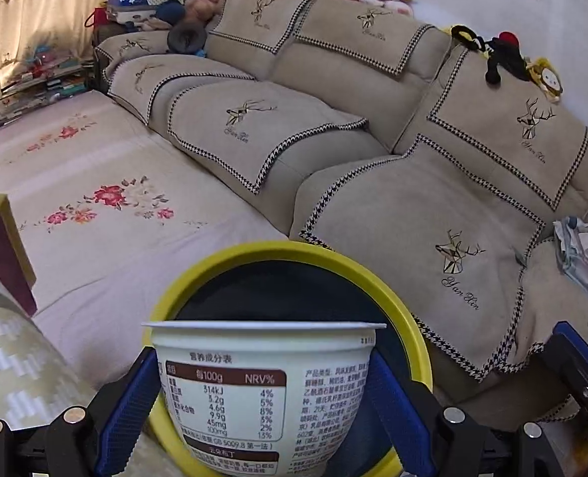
Input: Please tell me whether the white cup at (265, 389) or the spot at (276, 76) is farther from the camera.
Output: spot at (276, 76)
Input: Please compute the straight-line distance between the white cup at (265, 389) and the spot at (476, 325). (Unit: inches) Digits only.
Output: 27.6
Input: the spot at (102, 188) further than 17 inches from cam
Output: Yep.
Input: Quick one: depth of the spot at (172, 190)? (Unit: inches) Digits only.
Output: 41.2
Input: Give me the range from the camera to the spot at (476, 325). (Unit: inches) Digits only.
Output: 23.8
Input: I need the depth offset of the spot at (373, 53) relative to the spot at (511, 312), please. (Unit: inches) Digits only.
Output: 20.0
